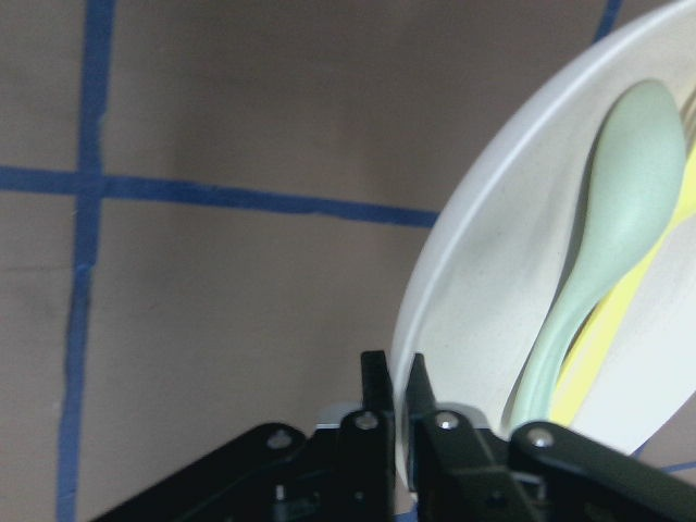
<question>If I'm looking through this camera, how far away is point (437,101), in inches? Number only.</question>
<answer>10.0</answer>
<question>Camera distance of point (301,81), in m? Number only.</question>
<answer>0.226</answer>
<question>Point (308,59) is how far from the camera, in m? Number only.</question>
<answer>0.223</answer>
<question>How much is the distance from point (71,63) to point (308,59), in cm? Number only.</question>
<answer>9.3</answer>
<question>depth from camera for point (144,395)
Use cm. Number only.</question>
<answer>26.3</answer>
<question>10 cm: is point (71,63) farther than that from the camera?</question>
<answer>yes</answer>
